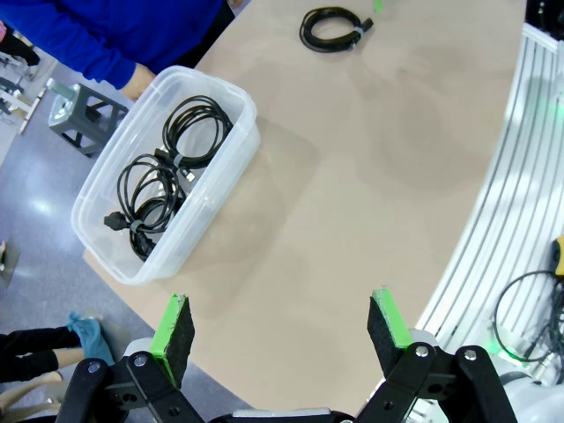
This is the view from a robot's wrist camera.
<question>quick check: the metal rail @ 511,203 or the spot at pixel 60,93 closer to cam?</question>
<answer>The metal rail @ 511,203 is closest.</answer>
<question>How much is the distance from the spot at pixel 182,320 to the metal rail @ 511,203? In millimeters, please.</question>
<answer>Estimated: 665 millimeters.</answer>
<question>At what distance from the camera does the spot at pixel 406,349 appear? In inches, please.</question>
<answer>Roughly 3.8 inches.</answer>
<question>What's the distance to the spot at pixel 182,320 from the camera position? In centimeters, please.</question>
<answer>Approximately 12.5 centimeters.</answer>
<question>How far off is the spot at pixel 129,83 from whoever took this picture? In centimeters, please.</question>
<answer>68.3 centimeters from the camera.</answer>
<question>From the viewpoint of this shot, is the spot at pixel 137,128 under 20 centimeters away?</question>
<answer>No.</answer>
